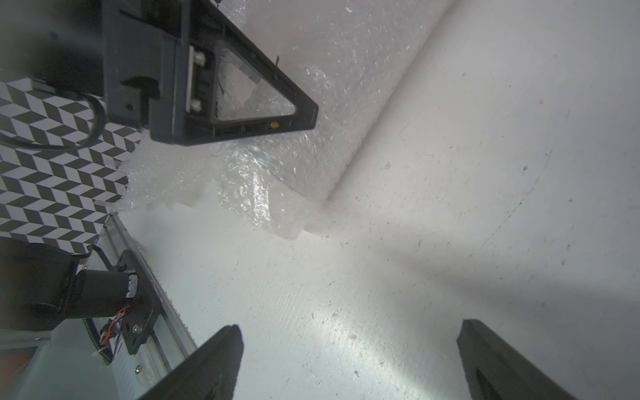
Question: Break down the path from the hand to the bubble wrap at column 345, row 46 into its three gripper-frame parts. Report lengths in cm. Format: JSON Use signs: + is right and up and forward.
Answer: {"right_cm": 0.8, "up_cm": 11.5, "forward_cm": 15.5}

